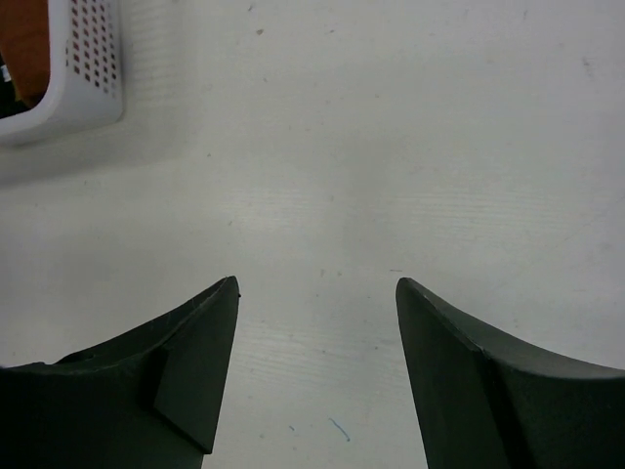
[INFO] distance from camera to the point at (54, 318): 17 inches
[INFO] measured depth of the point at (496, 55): 12 inches
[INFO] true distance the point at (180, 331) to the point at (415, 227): 10 inches
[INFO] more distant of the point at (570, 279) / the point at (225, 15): the point at (225, 15)
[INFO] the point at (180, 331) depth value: 4 inches
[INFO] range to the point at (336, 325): 13 inches
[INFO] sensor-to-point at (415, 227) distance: 12 inches
